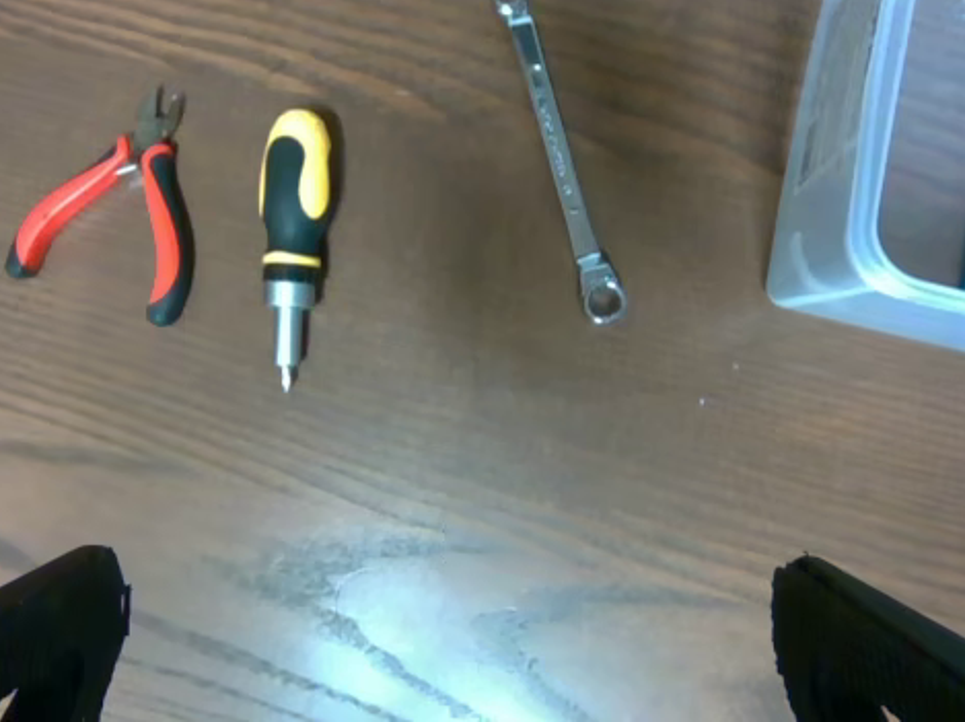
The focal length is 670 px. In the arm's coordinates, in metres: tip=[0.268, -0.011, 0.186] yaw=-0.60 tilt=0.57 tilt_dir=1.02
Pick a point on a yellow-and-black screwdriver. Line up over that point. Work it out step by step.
Yellow-and-black screwdriver: pixel (297, 153)
Spot straight below the gripper: (462, 480)
Offset right in the picture: about -0.069 m
Offset up in the picture: about 0.136 m
Picture right, in the arm's axes = (cos(yaw), sin(yaw)) = (cos(-0.60), sin(-0.60)) = (0.825, -0.565)
Picture up, in the arm's axes = (-sin(yaw), cos(yaw)) = (0.565, 0.825)
Move = offset right * picture right + offset up * picture up = -0.069 * (0.825, -0.565) + 0.136 * (0.565, 0.825) = (0.020, 0.151) m
New position = tip + move = (0.268, -0.011) + (0.020, 0.151) = (0.288, 0.140) m
Distance to move = sqrt(0.020^2 + 0.151^2) = 0.152 m
Lined up before moving (within 0.02 m)? 0.152 >= 0.02, so no
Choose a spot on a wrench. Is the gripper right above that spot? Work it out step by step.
Wrench: pixel (599, 282)
Spot straight below the gripper: (462, 480)
Offset right in the picture: about 0.059 m
Offset up in the picture: about 0.085 m
Picture right, in the arm's axes = (cos(yaw), sin(yaw)) = (cos(-0.60), sin(-0.60)) = (0.825, -0.565)
Picture up, in the arm's axes = (-sin(yaw), cos(yaw)) = (0.565, 0.825)
Move = offset right * picture right + offset up * picture up = 0.059 * (0.825, -0.565) + 0.085 * (0.565, 0.825) = (0.097, 0.037) m
New position = tip + move = (0.268, -0.011) + (0.097, 0.037) = (0.365, 0.026) m
Distance to move = sqrt(0.097^2 + 0.037^2) = 0.104 m
Lined up (within 0.02 m)? 0.104 >= 0.02, so no
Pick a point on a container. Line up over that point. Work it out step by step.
Container: pixel (943, 56)
Spot straight below the gripper: (462, 480)
Offset right in the picture: about 0.215 m
Offset up in the picture: about 0.188 m
Picture right, in the arm's axes = (cos(yaw), sin(yaw)) = (cos(-0.60), sin(-0.60)) = (0.825, -0.565)
Picture up, in the arm's axes = (-sin(yaw), cos(yaw)) = (0.565, 0.825)
Move = offset right * picture right + offset up * picture up = 0.215 * (0.825, -0.565) + 0.188 * (0.565, 0.825) = (0.284, 0.034) m
New position = tip + move = (0.268, -0.011) + (0.284, 0.034) = (0.552, 0.023) m
Distance to move = sqrt(0.284^2 + 0.034^2) = 0.286 m
Lined up before moving (within 0.02 m)? 0.286 >= 0.02, so no
